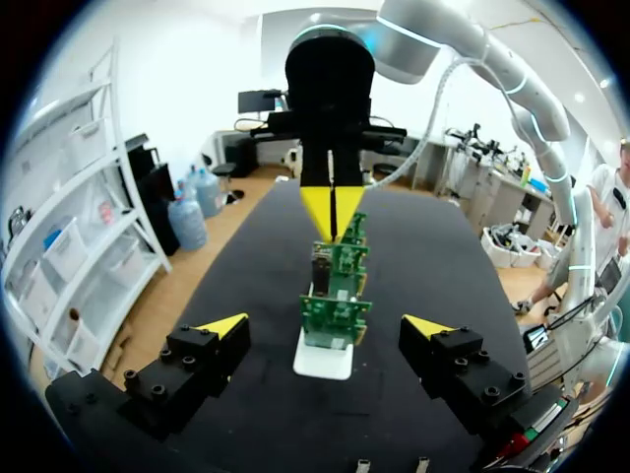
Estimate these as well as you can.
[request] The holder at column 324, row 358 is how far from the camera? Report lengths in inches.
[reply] Close to 10.5 in.
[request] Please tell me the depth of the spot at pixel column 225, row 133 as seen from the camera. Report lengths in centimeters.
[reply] Approximately 208.7 cm.
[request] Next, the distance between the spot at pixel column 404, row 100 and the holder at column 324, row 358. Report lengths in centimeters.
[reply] About 300.0 cm apart.
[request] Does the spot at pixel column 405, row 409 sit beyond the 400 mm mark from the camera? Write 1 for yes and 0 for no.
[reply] 0
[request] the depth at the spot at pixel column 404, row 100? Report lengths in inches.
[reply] Its depth is about 85.3 in.
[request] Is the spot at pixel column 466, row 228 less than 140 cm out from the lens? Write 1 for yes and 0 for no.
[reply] 1
